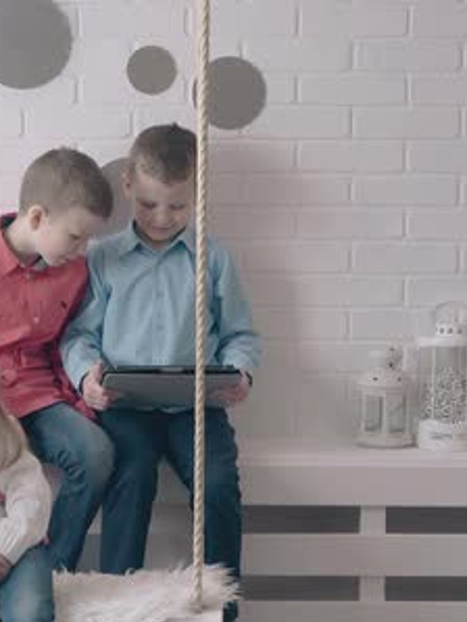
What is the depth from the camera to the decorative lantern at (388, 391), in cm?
291.6
